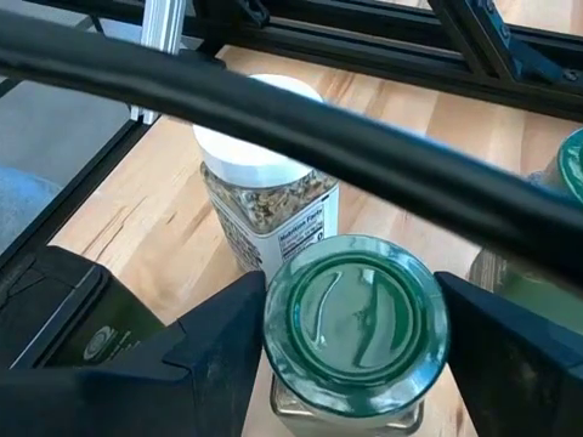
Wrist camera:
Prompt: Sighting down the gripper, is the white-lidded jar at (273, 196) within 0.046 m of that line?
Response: yes

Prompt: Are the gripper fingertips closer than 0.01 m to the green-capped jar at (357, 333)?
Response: no

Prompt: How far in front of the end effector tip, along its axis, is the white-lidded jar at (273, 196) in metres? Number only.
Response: 0.030

